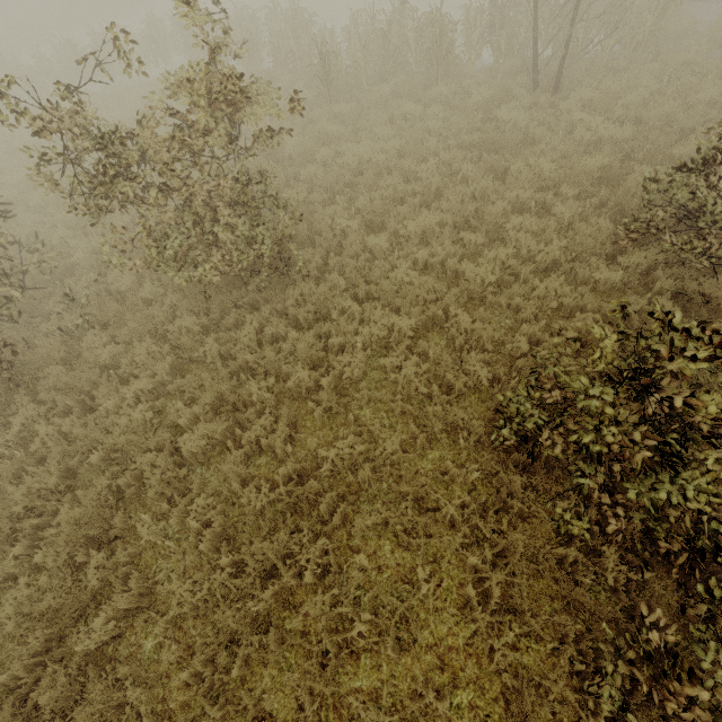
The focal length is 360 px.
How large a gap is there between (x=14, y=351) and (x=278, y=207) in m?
4.73

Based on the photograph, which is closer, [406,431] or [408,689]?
[408,689]

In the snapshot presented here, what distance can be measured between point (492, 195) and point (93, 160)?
11874 millimetres

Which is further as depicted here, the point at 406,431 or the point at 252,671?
the point at 406,431

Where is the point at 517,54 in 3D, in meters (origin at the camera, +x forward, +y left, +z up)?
(12.30, -5.32, 10.43)

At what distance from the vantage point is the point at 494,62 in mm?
11625

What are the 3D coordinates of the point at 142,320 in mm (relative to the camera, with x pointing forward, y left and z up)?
(6375, 3855, 707)

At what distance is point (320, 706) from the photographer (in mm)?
3688

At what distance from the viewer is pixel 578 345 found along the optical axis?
3.64 m

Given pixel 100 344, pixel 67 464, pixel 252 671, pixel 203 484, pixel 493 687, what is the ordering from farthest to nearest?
1. pixel 100 344
2. pixel 67 464
3. pixel 203 484
4. pixel 252 671
5. pixel 493 687

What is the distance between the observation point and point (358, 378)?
5570mm

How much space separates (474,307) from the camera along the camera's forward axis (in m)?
6.44

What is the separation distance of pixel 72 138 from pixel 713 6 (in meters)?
19.9

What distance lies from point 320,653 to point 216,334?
480 centimetres

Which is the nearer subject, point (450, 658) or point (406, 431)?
point (450, 658)

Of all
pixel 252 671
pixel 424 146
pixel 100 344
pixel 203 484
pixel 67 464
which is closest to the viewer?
pixel 252 671

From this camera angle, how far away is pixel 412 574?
13.9 feet

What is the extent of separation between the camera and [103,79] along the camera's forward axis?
59.7ft

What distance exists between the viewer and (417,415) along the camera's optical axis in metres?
5.34

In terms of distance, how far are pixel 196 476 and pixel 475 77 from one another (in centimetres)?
1337

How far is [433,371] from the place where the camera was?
5.73 metres

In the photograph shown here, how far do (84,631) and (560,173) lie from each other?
11.2 meters
